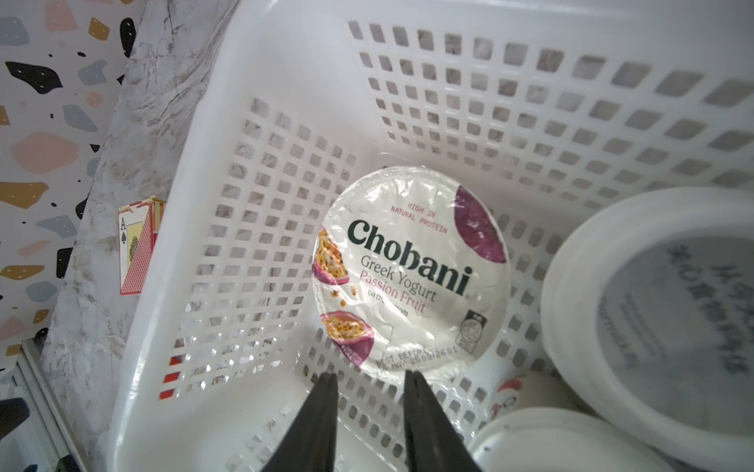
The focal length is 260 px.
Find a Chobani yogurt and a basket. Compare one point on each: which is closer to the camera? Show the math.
Chobani yogurt: at (412, 272), depth ≈ 11.5 cm
Basket: at (569, 105), depth ≈ 9.1 cm
Comparison: 9.1 < 11.5
Closer to the camera: basket
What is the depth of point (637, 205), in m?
0.08
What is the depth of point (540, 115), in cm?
9.6
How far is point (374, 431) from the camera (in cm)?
19.0
